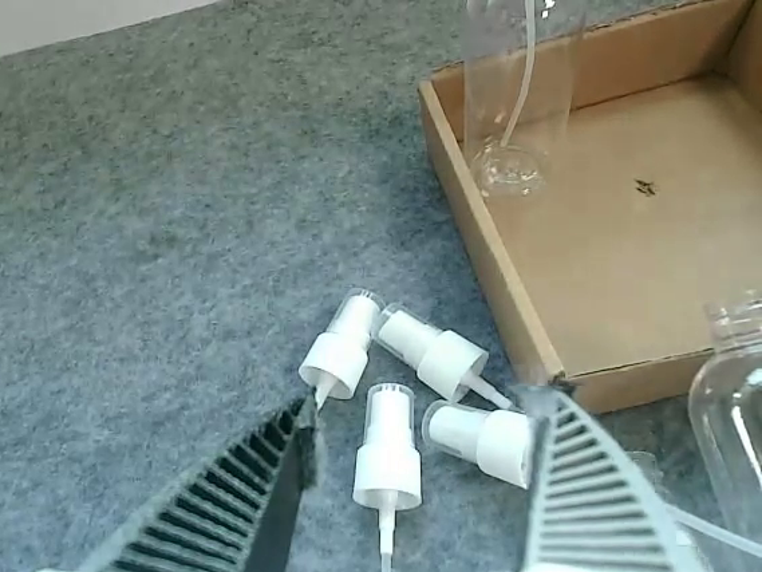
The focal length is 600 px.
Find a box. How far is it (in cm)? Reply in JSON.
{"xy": [599, 268], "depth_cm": 24.5}
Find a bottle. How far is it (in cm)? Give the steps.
Pixel: (518, 83)
Opposite edges: (465, 98), (571, 98)
Span in the image = 571 - 465 = 106 px
True span ≈ 4.2 cm
Distance from the camera = focal length · true span / span in the image = 600 · 4.2 / 106 = 23.8 cm
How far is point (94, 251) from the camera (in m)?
0.30
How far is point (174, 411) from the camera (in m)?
0.25
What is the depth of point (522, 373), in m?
0.21
